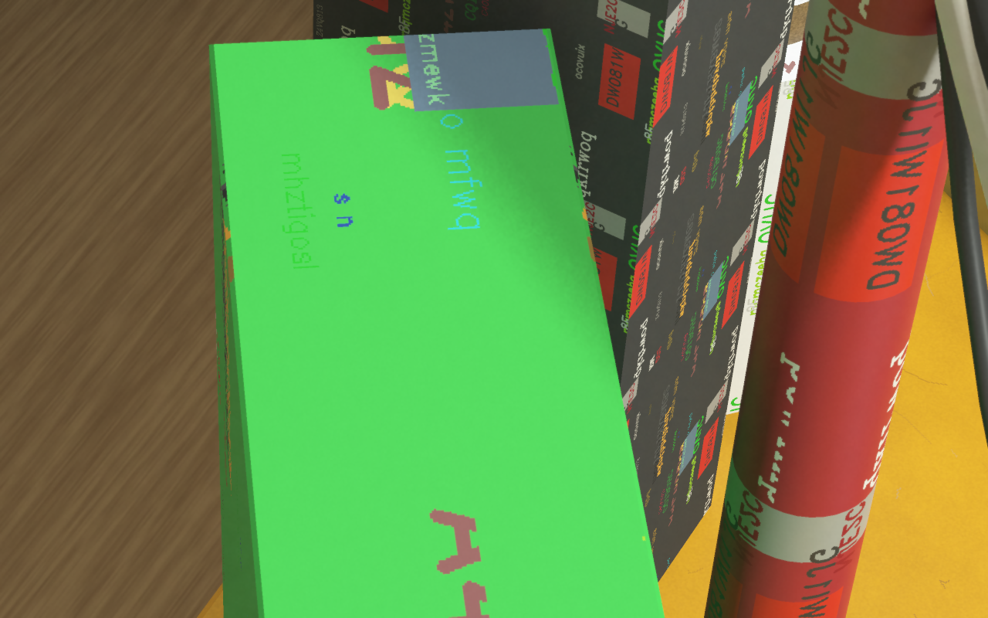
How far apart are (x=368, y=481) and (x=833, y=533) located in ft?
0.301

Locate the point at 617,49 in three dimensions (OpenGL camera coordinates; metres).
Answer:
(0.021, 0.045, -0.530)

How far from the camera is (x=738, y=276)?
638 mm

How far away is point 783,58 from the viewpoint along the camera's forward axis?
0.597 metres

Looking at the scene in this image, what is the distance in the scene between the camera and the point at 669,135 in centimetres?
55.0

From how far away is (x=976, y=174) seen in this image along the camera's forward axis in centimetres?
75.9

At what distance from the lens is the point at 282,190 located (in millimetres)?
497

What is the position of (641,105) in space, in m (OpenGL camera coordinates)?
(0.026, 0.036, -0.536)

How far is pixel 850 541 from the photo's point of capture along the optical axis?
515 millimetres

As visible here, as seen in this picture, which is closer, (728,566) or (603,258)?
(728,566)

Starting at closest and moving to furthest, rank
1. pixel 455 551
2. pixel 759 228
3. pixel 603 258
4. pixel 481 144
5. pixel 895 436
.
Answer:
pixel 455 551 < pixel 481 144 < pixel 603 258 < pixel 759 228 < pixel 895 436

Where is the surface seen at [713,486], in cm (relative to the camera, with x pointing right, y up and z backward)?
(5.0, -4.0, -69.8)

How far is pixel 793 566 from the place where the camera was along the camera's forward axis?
0.515 metres

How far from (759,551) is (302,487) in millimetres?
95

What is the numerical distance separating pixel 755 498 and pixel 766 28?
110mm

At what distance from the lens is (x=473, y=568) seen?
44.8cm

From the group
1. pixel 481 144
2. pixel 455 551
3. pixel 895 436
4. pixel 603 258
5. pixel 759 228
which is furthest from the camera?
pixel 895 436

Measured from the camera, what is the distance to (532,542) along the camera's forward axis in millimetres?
452

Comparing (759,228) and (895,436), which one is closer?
(759,228)

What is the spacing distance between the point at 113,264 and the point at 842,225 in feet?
4.908

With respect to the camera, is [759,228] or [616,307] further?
[759,228]

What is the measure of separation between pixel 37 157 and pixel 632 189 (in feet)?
4.810

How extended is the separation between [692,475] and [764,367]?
0.624 feet
